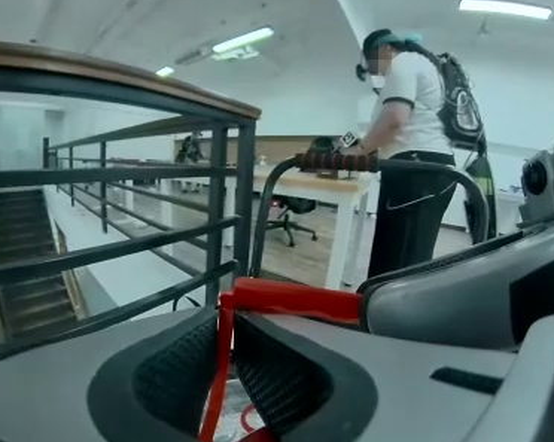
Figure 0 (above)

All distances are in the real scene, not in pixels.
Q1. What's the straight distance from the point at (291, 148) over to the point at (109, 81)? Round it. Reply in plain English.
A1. About 4.5m apart.

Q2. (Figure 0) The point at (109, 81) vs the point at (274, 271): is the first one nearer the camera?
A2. Yep.

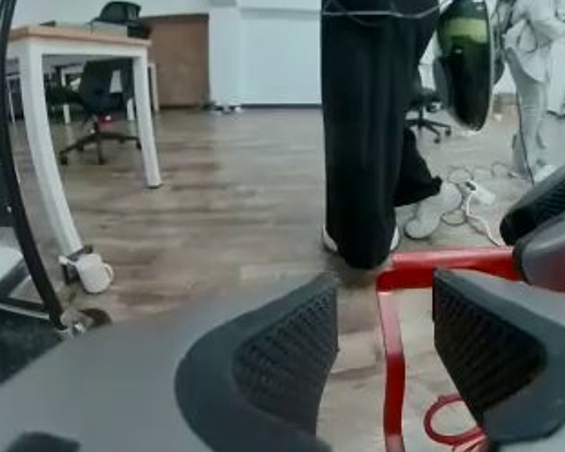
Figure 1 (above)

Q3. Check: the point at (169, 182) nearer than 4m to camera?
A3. Yep.

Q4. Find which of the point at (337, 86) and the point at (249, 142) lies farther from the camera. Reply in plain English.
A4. The more distant is the point at (249, 142).

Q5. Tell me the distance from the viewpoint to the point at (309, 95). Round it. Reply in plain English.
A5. 3.8m or so.

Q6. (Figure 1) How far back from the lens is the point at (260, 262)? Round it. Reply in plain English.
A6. I'd estimate 1.0m.

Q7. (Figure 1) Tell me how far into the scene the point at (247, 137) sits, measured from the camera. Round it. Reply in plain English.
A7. Maybe 2.4m.

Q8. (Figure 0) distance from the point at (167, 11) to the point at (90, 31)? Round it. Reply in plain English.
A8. About 1.9m apart.

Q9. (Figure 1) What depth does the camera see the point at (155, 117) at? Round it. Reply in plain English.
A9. 3.5m, roughly.

